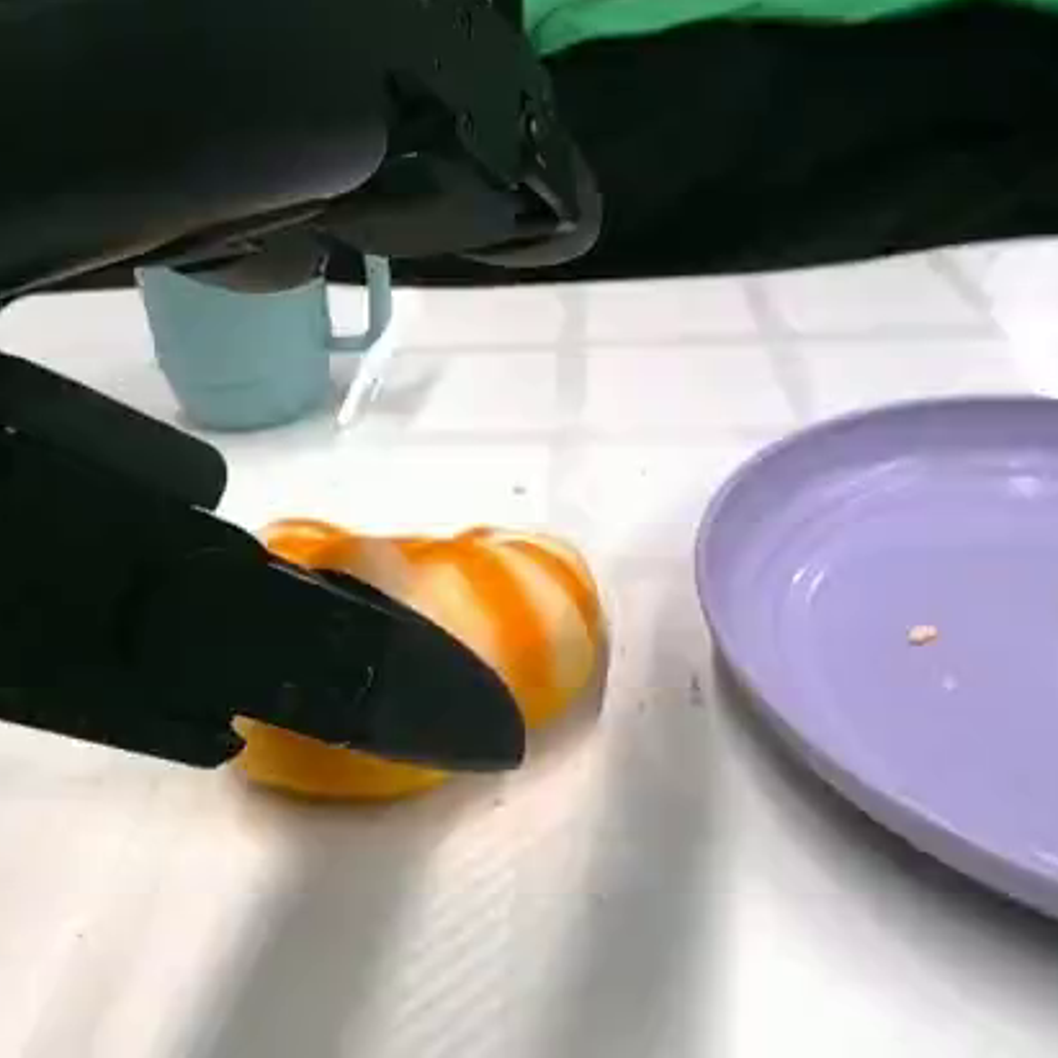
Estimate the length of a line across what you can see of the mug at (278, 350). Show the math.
Physical size ≈ 9.4 cm
Endpoints: (152, 349), (365, 352)
Size in pixels = √((365 - 152)² + (352 - 349)²) = 213 px
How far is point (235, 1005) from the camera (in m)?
0.193
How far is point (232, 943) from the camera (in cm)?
20.5
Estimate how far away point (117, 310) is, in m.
0.583
